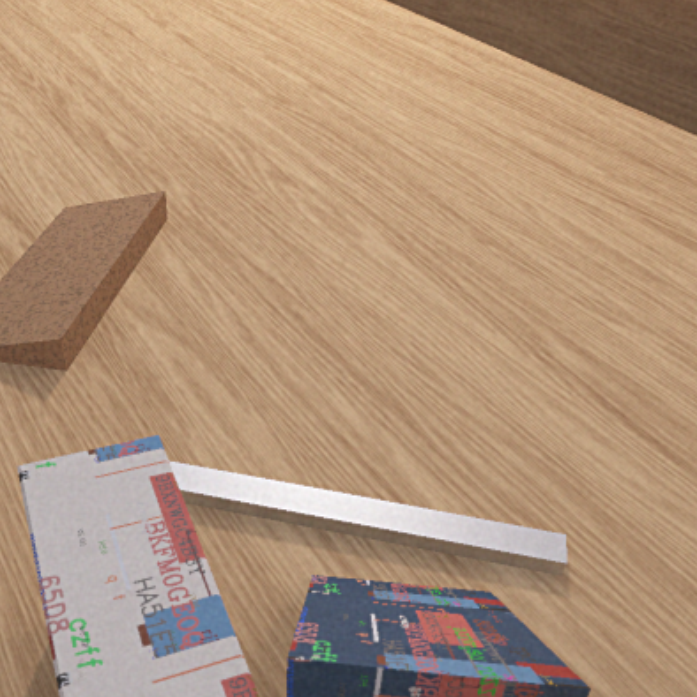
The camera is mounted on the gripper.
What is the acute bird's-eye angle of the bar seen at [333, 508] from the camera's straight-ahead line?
~82 deg
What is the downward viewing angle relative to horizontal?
~35 deg
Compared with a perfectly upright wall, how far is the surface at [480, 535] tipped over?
~90 deg
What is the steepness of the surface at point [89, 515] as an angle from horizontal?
~0 deg
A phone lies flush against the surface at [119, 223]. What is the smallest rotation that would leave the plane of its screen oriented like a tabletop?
~15 deg
